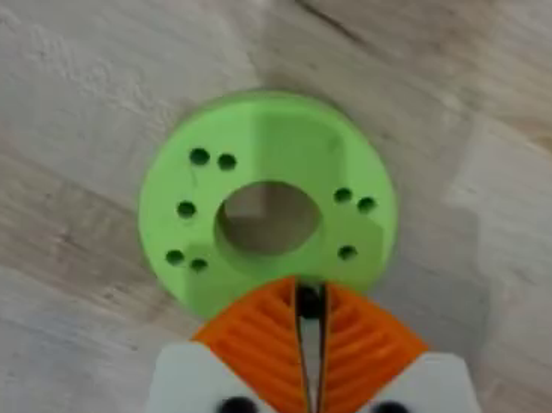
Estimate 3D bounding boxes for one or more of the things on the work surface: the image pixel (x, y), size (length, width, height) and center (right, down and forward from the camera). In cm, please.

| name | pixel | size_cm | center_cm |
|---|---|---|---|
| green ring with holes | [233, 142] | [8.5, 7.1, 2.3] | [-0.4, -0.3, 19.3] |

